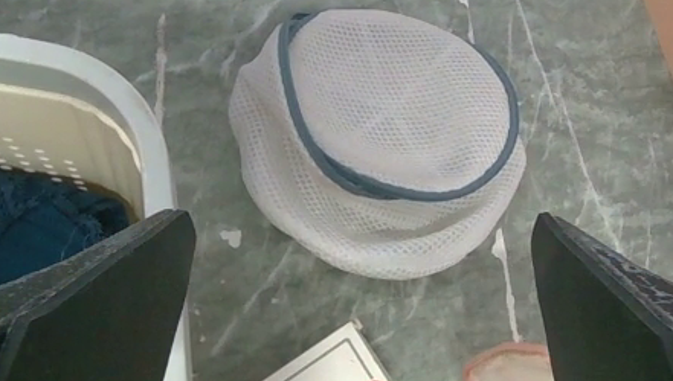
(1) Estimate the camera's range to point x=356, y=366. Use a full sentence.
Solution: The camera sees point x=356, y=366 at a depth of 0.37 m.
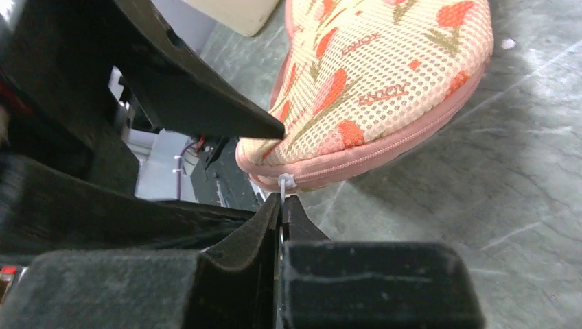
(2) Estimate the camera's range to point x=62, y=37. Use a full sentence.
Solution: The camera sees point x=62, y=37 at a depth of 0.09 m.
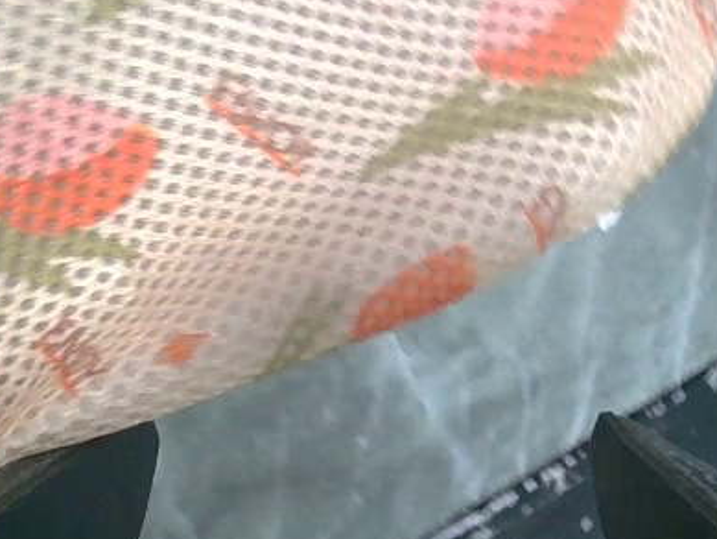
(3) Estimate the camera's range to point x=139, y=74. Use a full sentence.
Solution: The camera sees point x=139, y=74 at a depth of 0.10 m.
